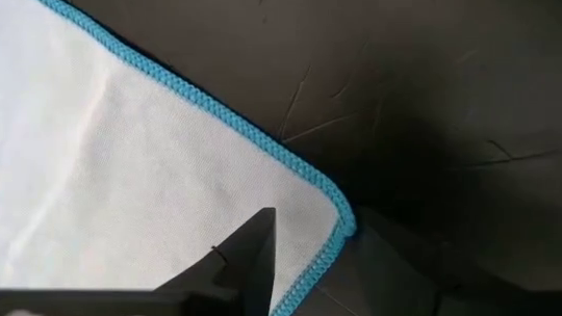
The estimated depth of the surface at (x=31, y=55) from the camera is 0.132 meters.
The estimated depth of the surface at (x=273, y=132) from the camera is 0.112 meters.
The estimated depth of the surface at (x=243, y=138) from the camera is 0.115 meters.
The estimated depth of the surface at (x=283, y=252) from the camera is 0.119 meters.
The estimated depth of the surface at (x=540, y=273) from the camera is 0.098 meters.
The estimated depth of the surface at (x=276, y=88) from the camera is 0.109 meters.
